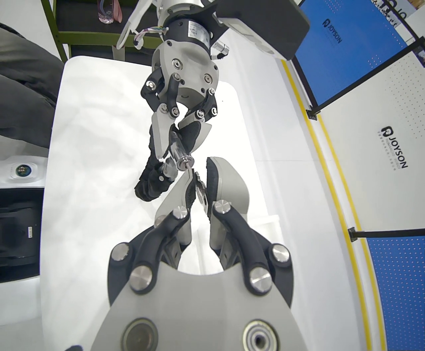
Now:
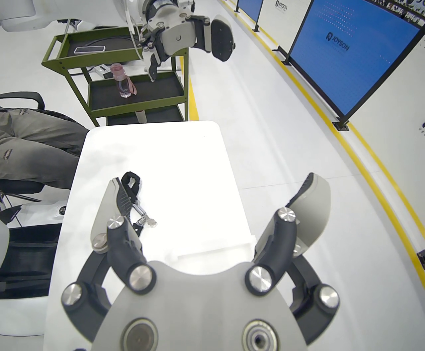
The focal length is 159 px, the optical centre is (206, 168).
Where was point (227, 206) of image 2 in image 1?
[247, 182]
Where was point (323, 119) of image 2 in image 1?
[299, 105]
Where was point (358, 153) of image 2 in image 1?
[320, 141]
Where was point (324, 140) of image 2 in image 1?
[297, 125]
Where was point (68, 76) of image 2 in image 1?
out of view
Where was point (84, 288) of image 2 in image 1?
on the gripper
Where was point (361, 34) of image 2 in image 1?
[355, 31]
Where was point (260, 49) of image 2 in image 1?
hidden
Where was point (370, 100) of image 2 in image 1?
[343, 97]
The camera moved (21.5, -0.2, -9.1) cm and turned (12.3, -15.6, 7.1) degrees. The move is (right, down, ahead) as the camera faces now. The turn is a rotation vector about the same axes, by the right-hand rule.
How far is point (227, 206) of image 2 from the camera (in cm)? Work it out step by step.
In image 1: (247, 182)
Lens distortion: small
With the camera's turn undone = (247, 182) rotated by (-12.3, 15.6, -7.1) degrees = (305, 213)
Disparity in x = 305 − 227 = 78 px
Pixels from centre = 305 − 206 = 99 px
Depth = (focal length × move right − pixels from centre × move ahead) / disparity = (159 × 21.5 − 99 × (-9.1)) / 78 = (3418.5 − (-900.9)) / 78 = 4319.4 / 78 = 55.4 cm
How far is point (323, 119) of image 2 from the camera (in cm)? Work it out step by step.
In image 1: (299, 105)
Lens distortion: too large to triangulate
Estimated depth ≈ 183.7 cm
